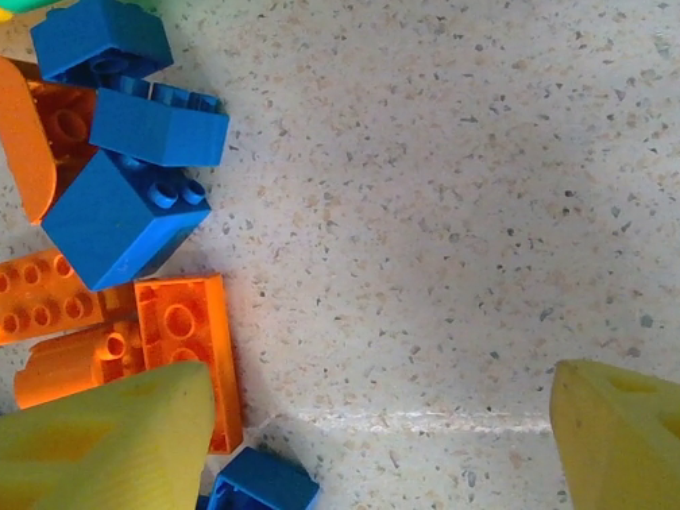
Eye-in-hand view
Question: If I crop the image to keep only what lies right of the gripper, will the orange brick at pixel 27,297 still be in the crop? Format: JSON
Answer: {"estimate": "no"}

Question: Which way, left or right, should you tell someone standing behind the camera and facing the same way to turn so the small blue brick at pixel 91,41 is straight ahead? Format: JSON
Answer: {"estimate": "left"}

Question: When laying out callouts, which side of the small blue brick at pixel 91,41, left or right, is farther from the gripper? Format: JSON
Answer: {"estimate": "left"}

